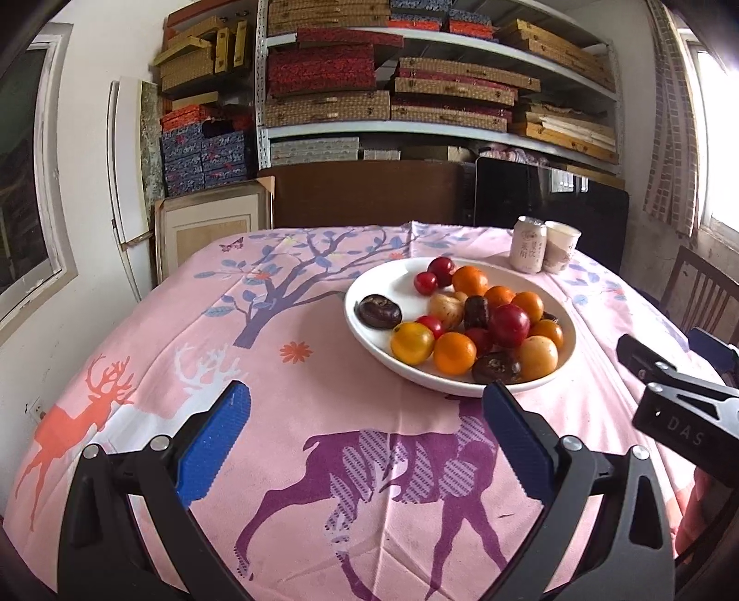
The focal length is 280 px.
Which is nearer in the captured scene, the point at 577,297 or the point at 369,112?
the point at 577,297

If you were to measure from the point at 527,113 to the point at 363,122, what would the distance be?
807 millimetres

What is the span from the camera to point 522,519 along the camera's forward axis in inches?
4.84

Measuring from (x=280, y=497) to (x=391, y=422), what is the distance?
3.98 inches

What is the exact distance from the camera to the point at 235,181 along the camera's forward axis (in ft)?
3.784

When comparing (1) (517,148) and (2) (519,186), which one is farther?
(1) (517,148)

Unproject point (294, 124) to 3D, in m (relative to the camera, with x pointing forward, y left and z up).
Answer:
(1.007, 0.303, 0.764)

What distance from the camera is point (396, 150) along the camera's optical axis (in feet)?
3.891

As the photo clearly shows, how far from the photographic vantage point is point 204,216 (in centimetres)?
110.9

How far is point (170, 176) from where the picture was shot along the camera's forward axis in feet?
3.737

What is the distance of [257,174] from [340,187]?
0.386 m

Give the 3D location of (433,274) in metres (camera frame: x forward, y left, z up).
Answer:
(0.359, -0.087, 0.039)

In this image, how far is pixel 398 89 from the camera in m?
0.932

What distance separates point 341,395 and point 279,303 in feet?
0.584

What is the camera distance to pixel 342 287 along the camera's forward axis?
39.1cm

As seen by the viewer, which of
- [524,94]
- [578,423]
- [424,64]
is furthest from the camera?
[524,94]

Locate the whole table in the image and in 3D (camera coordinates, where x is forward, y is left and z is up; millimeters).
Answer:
(351, 416), at (211, 11, -88)

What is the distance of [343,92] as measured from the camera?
3.072 feet
